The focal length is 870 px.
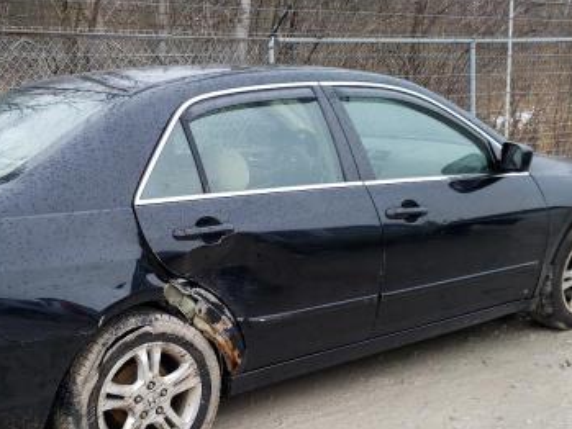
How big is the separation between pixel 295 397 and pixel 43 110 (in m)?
1.79

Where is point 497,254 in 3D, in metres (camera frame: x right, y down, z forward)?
(1.07, 0.21, 4.58)

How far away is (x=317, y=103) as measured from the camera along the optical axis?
13.4 feet

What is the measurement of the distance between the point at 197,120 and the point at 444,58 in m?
7.32

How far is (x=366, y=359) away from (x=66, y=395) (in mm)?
2018

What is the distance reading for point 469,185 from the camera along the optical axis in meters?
4.48

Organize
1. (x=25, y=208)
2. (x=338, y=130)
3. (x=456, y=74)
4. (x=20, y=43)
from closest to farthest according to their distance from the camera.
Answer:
1. (x=25, y=208)
2. (x=338, y=130)
3. (x=20, y=43)
4. (x=456, y=74)

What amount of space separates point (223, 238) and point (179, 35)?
16.3 ft

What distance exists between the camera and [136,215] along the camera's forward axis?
10.7ft

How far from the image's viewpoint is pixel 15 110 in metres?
3.74

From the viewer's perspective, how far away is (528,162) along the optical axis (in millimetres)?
4692

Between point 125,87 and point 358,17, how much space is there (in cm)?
699

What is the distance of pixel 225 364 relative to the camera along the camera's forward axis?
3.59m

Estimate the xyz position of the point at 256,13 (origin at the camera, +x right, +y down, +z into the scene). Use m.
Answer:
(-0.34, -2.20, 9.75)

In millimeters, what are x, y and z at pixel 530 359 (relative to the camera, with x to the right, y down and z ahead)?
(1281, 769, 4702)

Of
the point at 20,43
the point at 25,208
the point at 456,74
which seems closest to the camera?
the point at 25,208

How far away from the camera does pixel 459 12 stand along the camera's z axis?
11.4 metres

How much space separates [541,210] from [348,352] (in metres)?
1.46

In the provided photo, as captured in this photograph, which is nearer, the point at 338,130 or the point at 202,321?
the point at 202,321

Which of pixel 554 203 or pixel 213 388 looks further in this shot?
pixel 554 203

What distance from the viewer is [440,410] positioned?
158 inches

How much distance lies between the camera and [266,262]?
11.8ft

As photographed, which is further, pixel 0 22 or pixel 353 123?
pixel 0 22
